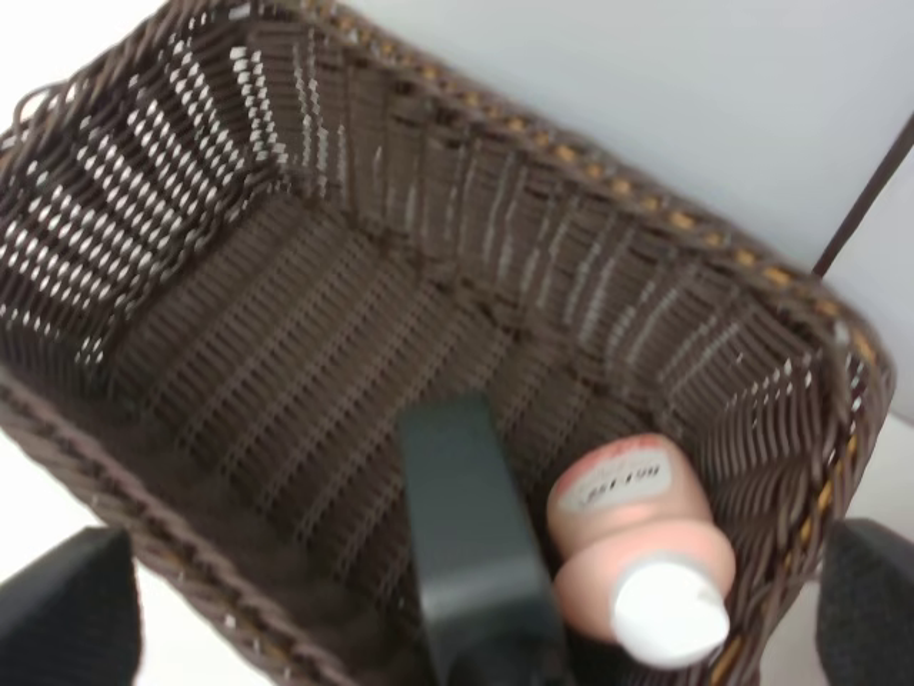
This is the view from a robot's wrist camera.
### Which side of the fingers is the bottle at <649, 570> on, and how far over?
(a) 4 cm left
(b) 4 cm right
(b)

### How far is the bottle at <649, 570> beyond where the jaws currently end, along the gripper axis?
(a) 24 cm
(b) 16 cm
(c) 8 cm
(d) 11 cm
(c)

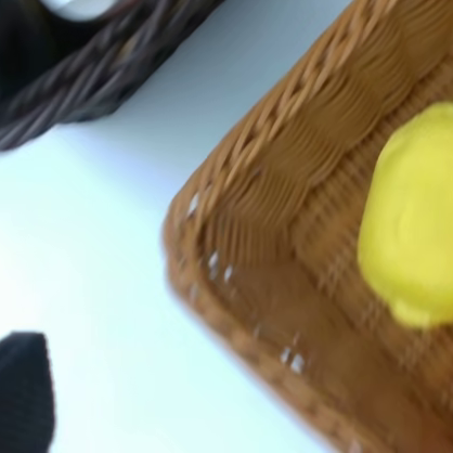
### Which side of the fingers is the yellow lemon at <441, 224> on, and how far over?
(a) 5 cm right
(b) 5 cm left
(a)

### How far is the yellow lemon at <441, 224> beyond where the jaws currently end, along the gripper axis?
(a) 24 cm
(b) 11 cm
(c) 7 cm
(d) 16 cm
(b)

